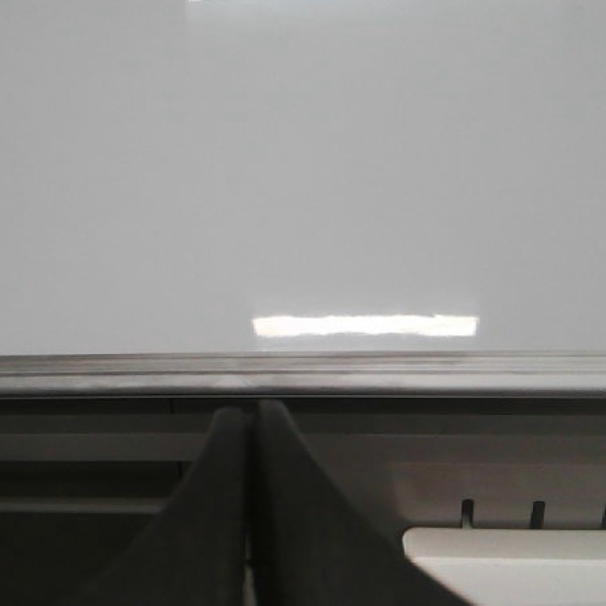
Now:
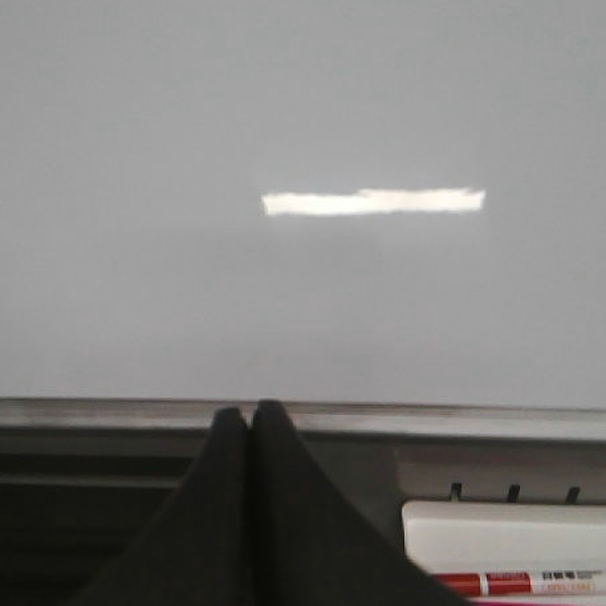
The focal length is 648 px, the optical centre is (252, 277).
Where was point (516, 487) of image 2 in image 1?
[540, 505]
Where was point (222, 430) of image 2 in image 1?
on the gripper
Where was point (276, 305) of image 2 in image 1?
[246, 236]
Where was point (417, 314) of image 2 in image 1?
[408, 240]
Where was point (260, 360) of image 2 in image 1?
[227, 303]
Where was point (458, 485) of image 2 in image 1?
[469, 505]
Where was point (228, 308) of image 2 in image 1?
[191, 241]
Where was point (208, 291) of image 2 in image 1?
[169, 222]
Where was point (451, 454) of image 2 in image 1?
[458, 429]
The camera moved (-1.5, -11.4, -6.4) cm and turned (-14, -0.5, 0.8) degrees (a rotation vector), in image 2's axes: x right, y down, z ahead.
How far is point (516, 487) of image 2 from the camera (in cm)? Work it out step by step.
Match in image 1: (540, 505)
Lens distortion: small
With the camera's turn undone = (540, 505) rotated by (14, 0.5, -0.8) degrees = (534, 335)
Parallax in y = 335 - 487 = -152 px
Pixels from centre = 335 - 277 = 58 px
Depth = (focal length * move down - pixels from centre * move ahead) / parallax = (648 * (-11.4) - 58 * (-6.4)) / (-152) = (-7387.2 - (-371.2)) / (-152) = -7016 / (-152) = 46.2 cm
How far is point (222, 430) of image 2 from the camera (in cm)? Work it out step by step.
Match in image 1: it moves with the camera, so can't triangulate
Depth: about 10.1 cm
